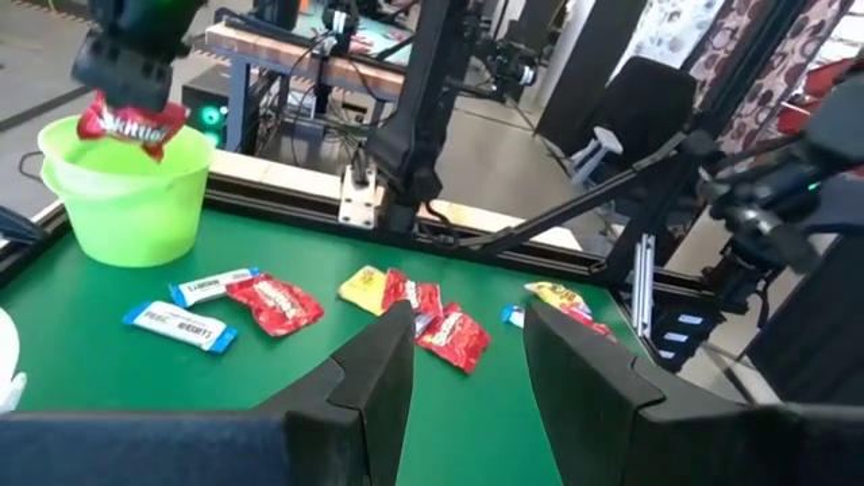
Q: Would cropping away the left half of the photo leave the packet seen at x=203, y=331 in it?
A: No
Q: If the robot grabbed at the view's centre and missed the packet seen at x=203, y=331, on which side of the packet seen at x=203, y=331 did that attempt land, right or left?
A: Right
